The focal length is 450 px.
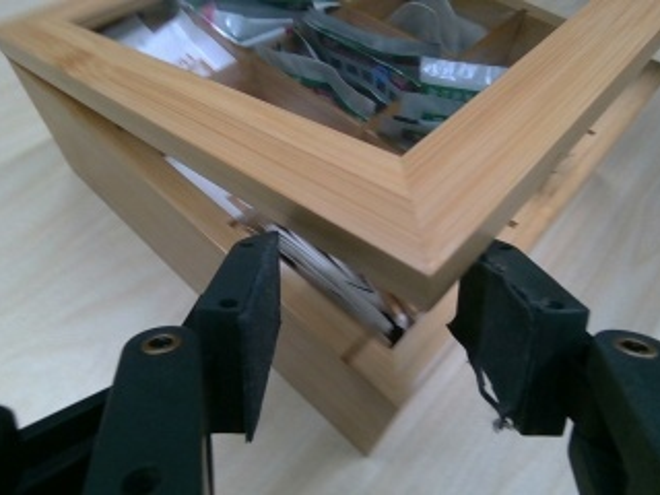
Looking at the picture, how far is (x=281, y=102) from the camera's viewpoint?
213mm

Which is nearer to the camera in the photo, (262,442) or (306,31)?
(262,442)

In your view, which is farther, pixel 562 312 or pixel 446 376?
pixel 446 376

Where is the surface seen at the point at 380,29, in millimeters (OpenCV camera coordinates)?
(26, -111, 226)

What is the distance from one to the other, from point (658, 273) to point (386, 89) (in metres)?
0.178

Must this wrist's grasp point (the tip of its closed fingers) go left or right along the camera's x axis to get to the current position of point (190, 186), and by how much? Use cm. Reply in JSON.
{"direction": "left", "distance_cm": 6.1}

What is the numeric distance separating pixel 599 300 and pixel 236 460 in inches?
7.58

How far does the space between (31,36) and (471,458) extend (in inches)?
10.12

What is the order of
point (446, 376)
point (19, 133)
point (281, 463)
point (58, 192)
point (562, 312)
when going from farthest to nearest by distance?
point (19, 133) → point (58, 192) → point (446, 376) → point (281, 463) → point (562, 312)

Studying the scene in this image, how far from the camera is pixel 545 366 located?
0.073 metres

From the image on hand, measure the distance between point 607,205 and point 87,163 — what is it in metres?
0.291

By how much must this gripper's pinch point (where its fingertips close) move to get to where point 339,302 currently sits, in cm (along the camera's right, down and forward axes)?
(-0.8, 0.9, 2.4)

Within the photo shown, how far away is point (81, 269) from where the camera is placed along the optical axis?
0.227m

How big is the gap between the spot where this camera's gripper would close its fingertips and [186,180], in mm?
87

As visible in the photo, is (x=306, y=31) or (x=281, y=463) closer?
(x=281, y=463)

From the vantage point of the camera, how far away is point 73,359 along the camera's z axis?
20.0 cm

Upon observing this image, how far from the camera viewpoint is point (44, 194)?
253mm

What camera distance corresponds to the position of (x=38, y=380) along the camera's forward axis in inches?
7.63

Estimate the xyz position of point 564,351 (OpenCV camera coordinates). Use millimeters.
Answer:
(38, 17, 72)

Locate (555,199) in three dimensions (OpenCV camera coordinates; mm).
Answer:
(84, -18, 166)

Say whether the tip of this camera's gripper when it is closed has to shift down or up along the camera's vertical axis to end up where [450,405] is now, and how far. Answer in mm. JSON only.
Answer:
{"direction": "down", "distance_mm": 62}

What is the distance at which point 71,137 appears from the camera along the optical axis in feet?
0.699

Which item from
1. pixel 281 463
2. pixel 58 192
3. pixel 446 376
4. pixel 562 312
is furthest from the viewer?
pixel 58 192

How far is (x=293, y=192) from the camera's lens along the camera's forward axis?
9.3cm

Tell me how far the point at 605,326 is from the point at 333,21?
7.91 inches

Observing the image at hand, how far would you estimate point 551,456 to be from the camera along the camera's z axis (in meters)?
0.185
